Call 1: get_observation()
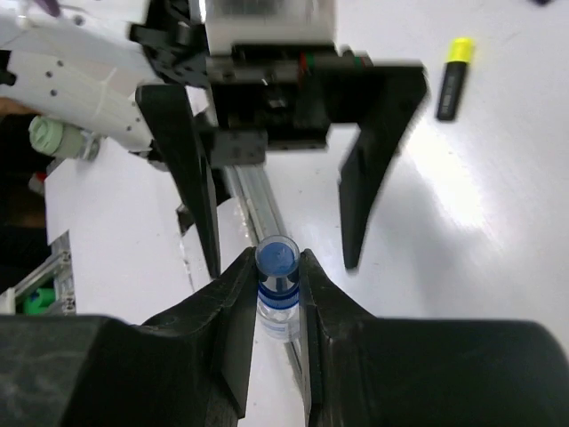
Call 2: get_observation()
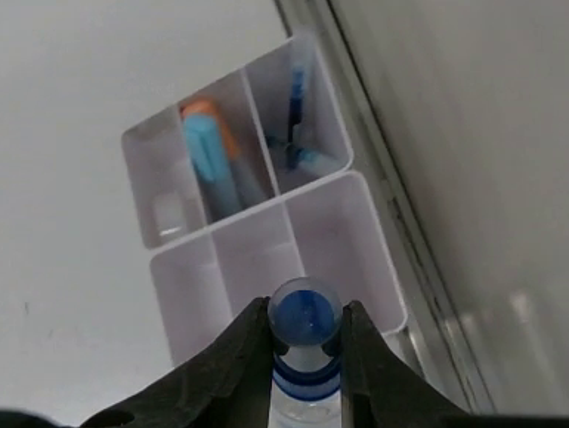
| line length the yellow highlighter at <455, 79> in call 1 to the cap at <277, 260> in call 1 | 16 inches |
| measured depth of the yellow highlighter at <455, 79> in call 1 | 17 inches |
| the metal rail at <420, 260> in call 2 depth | 20 inches |
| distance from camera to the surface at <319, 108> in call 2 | 15 inches |
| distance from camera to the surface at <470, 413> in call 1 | 1 inch |
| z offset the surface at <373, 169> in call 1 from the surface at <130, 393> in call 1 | 6 inches |
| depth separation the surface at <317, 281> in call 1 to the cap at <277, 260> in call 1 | 1 inch |
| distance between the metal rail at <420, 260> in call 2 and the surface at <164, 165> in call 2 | 9 inches |
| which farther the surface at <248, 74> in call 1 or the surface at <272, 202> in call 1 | the surface at <272, 202> in call 1 |
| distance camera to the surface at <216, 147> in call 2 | 15 inches |
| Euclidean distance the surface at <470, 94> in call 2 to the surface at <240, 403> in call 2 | 11 inches |
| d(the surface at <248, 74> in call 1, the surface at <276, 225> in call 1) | 16 inches |
